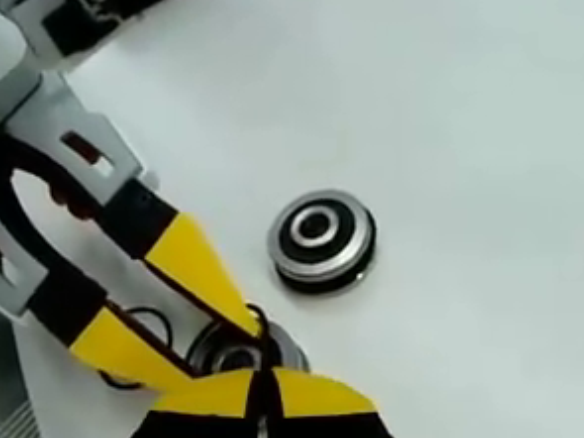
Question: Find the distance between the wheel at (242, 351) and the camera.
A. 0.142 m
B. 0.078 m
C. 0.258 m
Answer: A.

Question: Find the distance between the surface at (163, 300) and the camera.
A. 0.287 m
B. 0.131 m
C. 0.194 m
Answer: C.

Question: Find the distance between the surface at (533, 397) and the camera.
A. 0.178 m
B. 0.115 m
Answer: B.

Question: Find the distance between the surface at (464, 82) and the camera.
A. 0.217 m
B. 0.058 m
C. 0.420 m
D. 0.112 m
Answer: A.

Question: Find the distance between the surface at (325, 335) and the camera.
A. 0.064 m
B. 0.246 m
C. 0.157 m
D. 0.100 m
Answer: C.

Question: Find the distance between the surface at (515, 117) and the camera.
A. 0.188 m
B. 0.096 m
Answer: A.

